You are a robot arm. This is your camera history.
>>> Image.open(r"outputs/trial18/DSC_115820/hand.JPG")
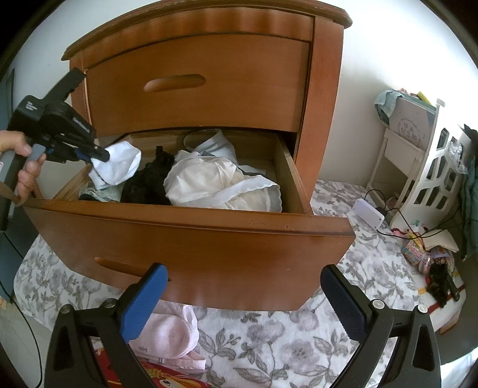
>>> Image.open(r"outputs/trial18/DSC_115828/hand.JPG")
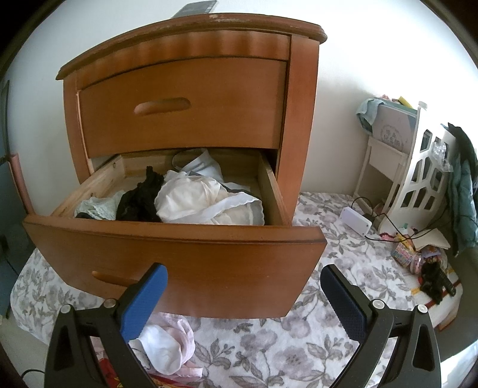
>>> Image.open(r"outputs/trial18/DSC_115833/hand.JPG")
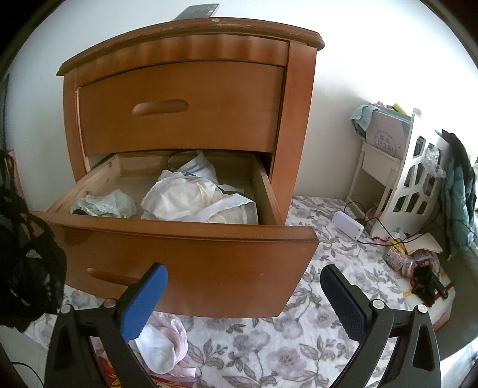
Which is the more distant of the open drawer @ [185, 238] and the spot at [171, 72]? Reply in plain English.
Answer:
It would be the spot at [171, 72].
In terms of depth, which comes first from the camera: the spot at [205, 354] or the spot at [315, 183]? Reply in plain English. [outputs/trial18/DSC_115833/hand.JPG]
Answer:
Should be the spot at [205, 354].
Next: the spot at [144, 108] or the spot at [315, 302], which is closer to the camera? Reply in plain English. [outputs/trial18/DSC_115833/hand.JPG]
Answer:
The spot at [144, 108] sits closer.
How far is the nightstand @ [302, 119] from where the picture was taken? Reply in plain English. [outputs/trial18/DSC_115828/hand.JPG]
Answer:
Somewhere near 248 millimeters.
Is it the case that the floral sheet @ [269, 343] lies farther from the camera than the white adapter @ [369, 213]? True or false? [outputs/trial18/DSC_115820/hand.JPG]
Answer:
false
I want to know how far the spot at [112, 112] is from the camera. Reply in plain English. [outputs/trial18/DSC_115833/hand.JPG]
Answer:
Looks like 225 millimeters.
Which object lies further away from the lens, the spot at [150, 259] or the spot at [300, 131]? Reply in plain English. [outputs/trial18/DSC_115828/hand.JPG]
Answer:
The spot at [300, 131] is deeper.
